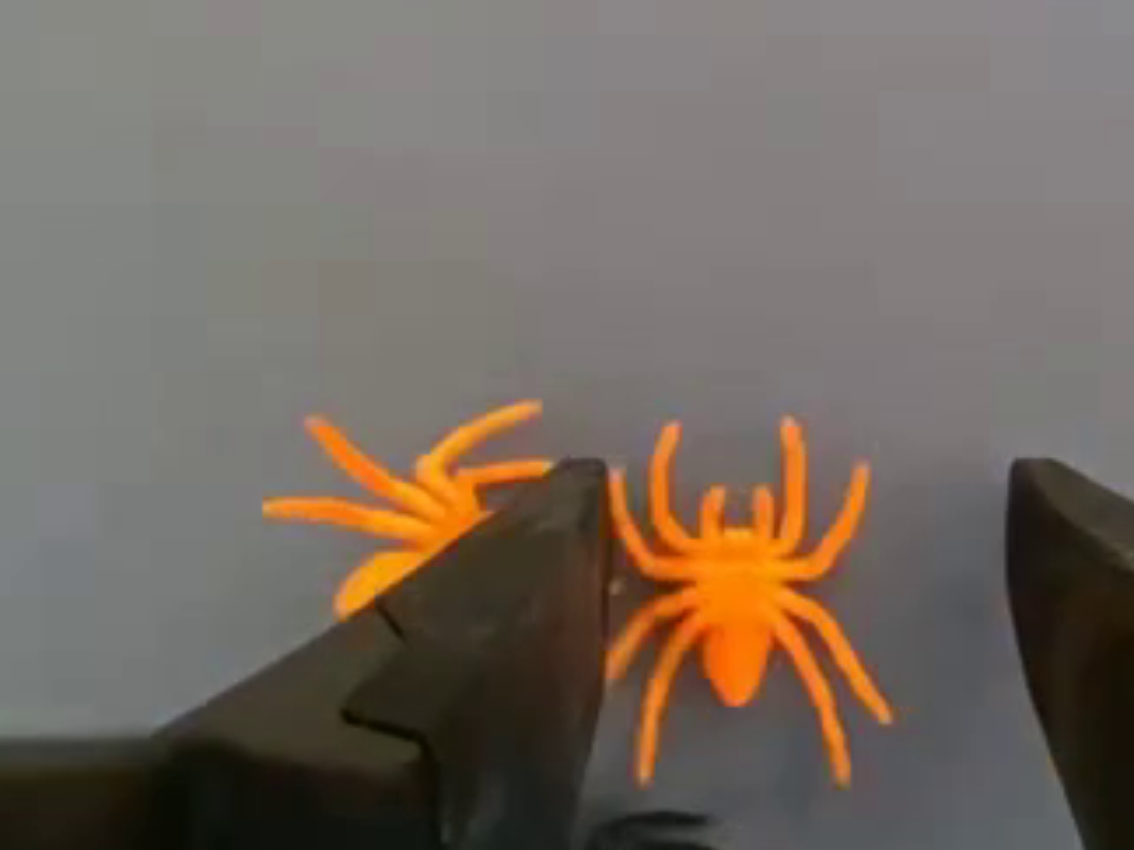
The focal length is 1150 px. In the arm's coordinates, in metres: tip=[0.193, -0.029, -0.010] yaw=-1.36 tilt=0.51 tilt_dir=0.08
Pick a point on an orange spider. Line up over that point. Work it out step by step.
Orange spider: at (729, 603)
Spot straight below the gripper: (806, 521)
Error right in the image ≈ -0.008 m
Error up in the image ≈ -0.008 m
Image right, in the arm's axes = (cos(yaw), sin(yaw)) = (cos(-1.36), sin(-1.36)) = (0.209, -0.978)
Image up, in the arm's axes = (-sin(yaw), cos(yaw)) = (0.978, 0.209)
Move = error right × image right + error up × image up = -0.008 × (0.209, -0.978) + (-0.008) × (0.978, 0.209) = (-0.009, 0.006) m
Goal = tip + move = (0.193, -0.029) + (-0.009, 0.006) = (0.184, -0.023) m
Length of the move = √((-0.009)² + 0.006²) = 0.011 m
Already lined up (within 0.02 m)? 0.011 < 0.02, so yes
